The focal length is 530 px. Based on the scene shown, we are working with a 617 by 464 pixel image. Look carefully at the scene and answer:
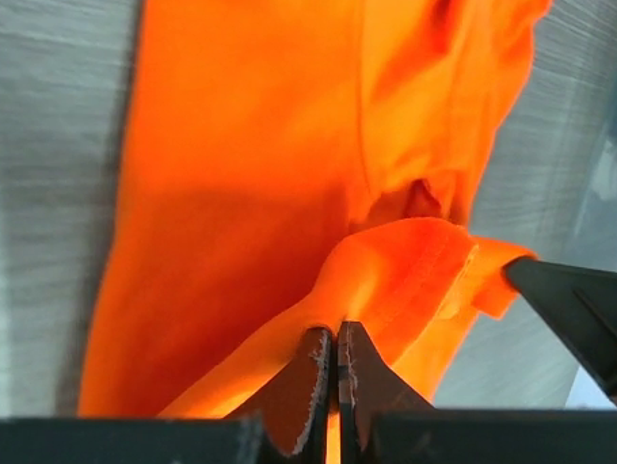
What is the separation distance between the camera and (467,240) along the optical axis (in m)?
0.200

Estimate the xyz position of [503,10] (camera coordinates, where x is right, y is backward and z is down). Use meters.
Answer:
(0.101, -0.271, -0.114)

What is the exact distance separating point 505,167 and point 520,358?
9.54 inches

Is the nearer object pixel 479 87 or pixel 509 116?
pixel 479 87

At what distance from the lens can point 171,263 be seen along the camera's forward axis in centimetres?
19.5

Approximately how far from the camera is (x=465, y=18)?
24.1 cm

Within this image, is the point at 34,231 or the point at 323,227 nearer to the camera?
the point at 34,231

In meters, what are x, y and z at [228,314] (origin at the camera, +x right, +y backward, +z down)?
(-0.031, -0.213, 0.033)

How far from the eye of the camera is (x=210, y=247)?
20.2cm

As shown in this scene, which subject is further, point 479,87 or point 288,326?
point 479,87

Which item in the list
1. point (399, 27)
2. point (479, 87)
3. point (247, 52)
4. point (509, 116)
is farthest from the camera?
point (509, 116)

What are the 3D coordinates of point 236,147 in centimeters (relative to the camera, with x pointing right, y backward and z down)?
(-2.5, -19.6, -3.0)

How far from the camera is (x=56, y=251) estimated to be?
0.177m

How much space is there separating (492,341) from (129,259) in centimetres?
36.0

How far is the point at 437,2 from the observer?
23.8 centimetres

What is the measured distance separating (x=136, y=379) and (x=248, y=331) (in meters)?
0.046

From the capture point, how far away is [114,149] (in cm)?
17.9

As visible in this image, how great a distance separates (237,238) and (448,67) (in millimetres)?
124

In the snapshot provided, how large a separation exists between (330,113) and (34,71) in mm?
104

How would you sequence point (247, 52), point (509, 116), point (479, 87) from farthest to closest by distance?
point (509, 116) → point (479, 87) → point (247, 52)

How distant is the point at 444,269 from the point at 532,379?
0.452 m

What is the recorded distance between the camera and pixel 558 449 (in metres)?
0.031

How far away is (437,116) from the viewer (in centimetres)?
25.6
